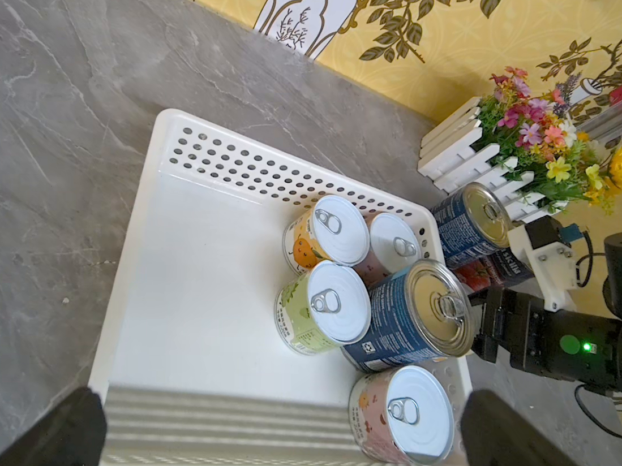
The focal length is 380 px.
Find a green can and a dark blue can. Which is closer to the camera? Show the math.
Green can: pixel (321, 308), depth ≈ 35.0 cm
Dark blue can: pixel (472, 216), depth ≈ 45.9 cm
Comparison: 35.0 < 45.9
Closer: green can
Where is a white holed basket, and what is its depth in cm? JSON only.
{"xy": [219, 405], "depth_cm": 32.7}
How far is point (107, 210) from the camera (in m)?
0.356
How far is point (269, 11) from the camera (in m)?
0.603
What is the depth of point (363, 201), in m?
0.436
